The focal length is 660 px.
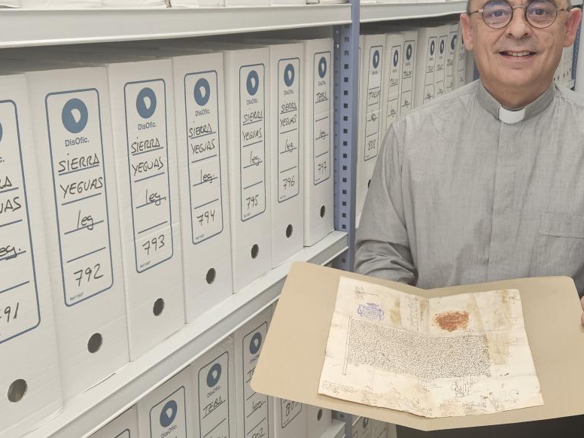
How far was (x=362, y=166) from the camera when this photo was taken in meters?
1.65

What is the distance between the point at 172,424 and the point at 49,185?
1.56ft

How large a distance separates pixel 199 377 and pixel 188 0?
23.7 inches

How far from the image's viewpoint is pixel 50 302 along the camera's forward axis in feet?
2.56

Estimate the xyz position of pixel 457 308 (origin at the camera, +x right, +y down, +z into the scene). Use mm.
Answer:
(287, 156, 1134)

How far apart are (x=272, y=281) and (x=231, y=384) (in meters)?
0.20

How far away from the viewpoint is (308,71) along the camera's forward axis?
51.1 inches

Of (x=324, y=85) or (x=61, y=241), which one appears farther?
(x=324, y=85)

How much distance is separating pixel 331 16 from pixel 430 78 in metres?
0.71

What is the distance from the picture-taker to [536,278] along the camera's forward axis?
113 centimetres

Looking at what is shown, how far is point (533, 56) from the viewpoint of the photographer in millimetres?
1317

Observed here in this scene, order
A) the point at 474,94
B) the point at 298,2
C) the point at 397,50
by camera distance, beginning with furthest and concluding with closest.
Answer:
1. the point at 397,50
2. the point at 474,94
3. the point at 298,2

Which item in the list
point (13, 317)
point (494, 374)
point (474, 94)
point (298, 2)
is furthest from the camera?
point (474, 94)

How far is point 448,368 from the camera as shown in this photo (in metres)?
1.02

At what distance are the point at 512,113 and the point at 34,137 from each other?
98cm

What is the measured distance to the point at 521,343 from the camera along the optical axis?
1046mm

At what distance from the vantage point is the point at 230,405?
121cm

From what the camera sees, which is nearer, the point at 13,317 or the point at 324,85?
the point at 13,317

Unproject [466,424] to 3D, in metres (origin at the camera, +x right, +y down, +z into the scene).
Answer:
(0.25, 0.29, 0.93)

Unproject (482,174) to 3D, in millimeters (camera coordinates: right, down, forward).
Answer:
(402, -93, 1382)

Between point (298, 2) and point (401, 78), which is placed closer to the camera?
point (298, 2)

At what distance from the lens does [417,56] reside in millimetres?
1826

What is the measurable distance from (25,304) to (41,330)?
0.14 ft
